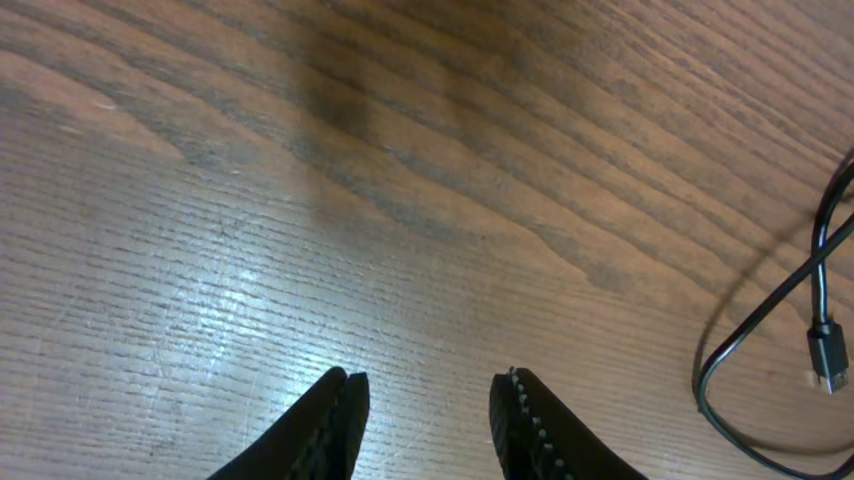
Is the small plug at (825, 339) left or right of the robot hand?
right
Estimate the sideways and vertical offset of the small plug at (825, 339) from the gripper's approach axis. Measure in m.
right: 0.205 / down: 0.071
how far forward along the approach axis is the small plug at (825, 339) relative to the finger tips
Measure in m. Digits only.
0.107
